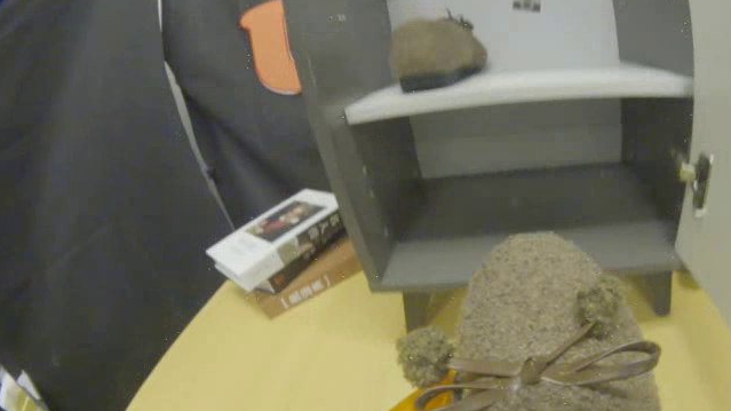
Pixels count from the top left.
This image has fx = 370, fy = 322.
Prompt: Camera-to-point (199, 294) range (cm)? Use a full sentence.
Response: The estimated depth of point (199, 294) from the camera is 99.1 cm.

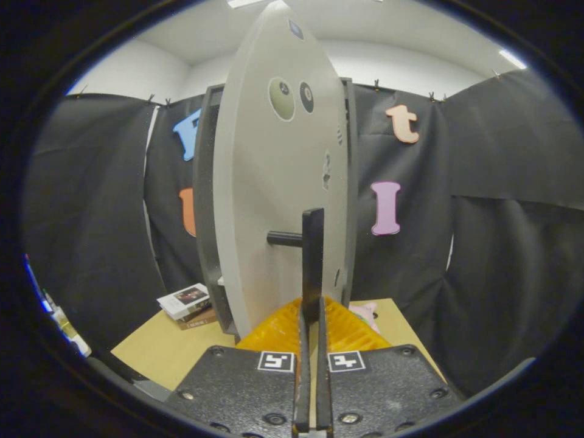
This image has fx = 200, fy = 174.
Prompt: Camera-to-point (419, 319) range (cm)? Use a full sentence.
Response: The estimated depth of point (419, 319) from the camera is 90.2 cm.

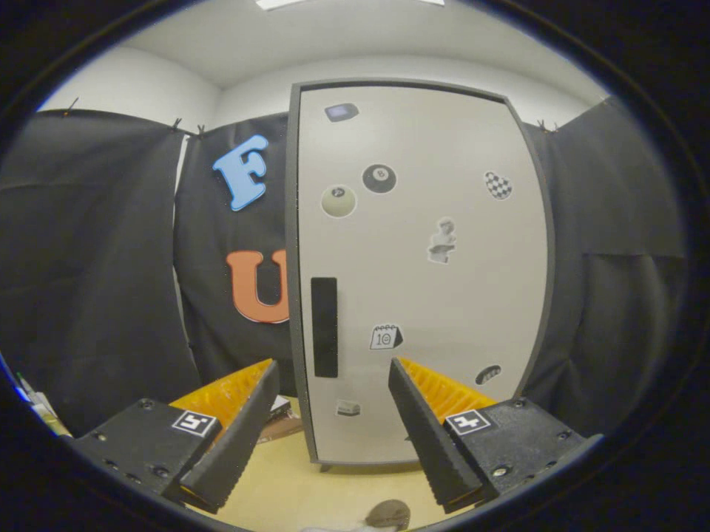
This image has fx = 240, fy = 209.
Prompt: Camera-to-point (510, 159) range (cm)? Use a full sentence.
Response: The estimated depth of point (510, 159) from the camera is 27.8 cm.

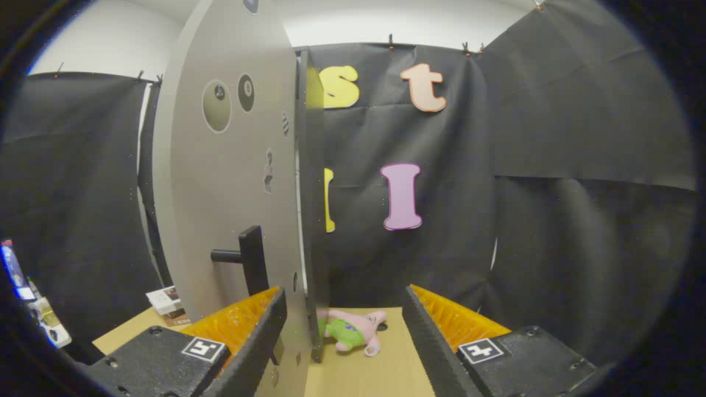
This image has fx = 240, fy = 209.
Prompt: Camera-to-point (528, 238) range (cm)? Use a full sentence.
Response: The estimated depth of point (528, 238) from the camera is 69.0 cm.

